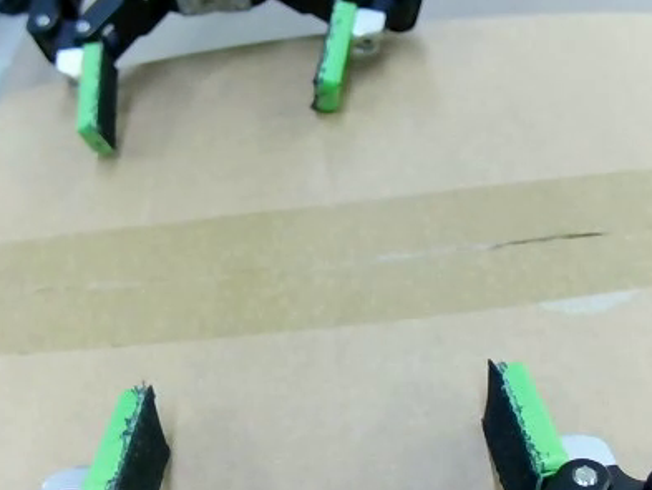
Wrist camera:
(1) Could you work out the distance between pixel (x=274, y=256) and pixel (x=243, y=211), in centimeters?
Solution: About 2.2 cm.
(2) Pixel (x=478, y=382) — depth, in centimeters?
Solution: About 15.3 cm.
(3) what is distance between pixel (x=478, y=382) and pixel (x=25, y=457)
(Unit: centimeters)
Solution: About 12.7 cm.
